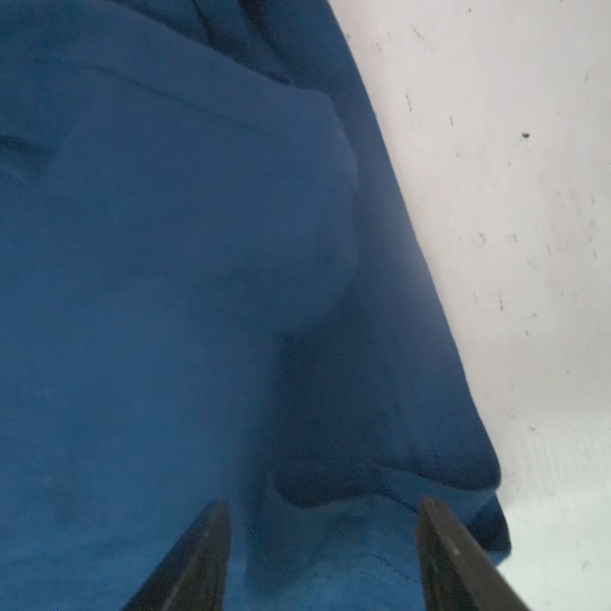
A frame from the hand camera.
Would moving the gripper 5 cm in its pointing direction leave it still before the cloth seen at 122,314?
No
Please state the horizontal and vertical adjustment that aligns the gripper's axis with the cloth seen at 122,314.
You'd move 5.7 cm left and 3.9 cm up.
